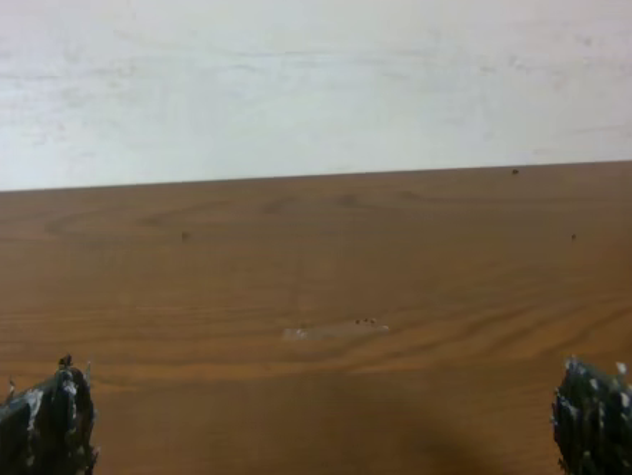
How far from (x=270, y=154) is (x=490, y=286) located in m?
0.33

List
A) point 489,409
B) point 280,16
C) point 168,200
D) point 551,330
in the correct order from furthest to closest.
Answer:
point 168,200, point 280,16, point 551,330, point 489,409

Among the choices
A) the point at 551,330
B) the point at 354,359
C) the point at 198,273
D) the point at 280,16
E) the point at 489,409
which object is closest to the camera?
the point at 489,409

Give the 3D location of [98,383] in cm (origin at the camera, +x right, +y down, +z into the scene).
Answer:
(-15.0, 10.1, 31.7)

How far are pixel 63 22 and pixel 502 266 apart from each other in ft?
1.74

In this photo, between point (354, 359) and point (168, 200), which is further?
point (168, 200)

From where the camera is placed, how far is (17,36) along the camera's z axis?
51.0 centimetres

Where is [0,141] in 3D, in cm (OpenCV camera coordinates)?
(-38.5, -11.7, 56.3)

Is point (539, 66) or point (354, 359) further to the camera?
point (539, 66)

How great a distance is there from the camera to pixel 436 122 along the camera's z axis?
0.61 meters

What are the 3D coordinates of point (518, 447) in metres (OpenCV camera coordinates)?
(0.119, 0.123, 0.272)

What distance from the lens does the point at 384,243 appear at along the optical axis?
47.4 cm

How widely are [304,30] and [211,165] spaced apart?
0.20 meters

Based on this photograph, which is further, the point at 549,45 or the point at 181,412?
the point at 549,45

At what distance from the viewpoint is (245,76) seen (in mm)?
555

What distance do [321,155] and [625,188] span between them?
38.8cm

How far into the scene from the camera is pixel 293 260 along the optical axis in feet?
1.47

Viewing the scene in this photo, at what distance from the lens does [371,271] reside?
428 millimetres

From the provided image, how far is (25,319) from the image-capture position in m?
0.38

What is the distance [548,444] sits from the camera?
0.896 ft

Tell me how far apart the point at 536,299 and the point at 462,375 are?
4.70 inches

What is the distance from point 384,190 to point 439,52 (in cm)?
17.8

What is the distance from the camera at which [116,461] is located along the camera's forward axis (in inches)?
10.51
